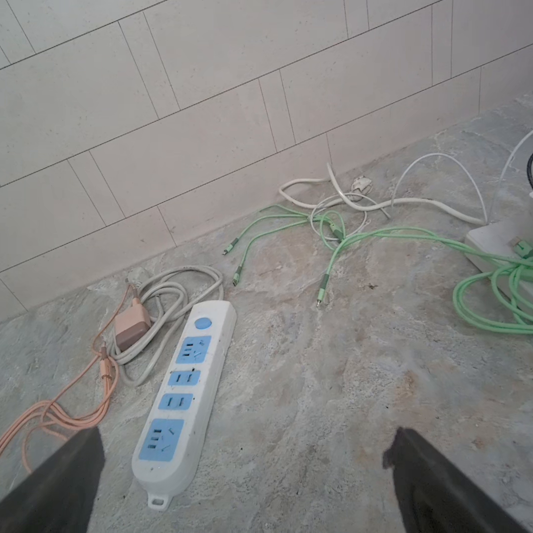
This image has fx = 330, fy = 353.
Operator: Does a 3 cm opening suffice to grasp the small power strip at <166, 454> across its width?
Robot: No
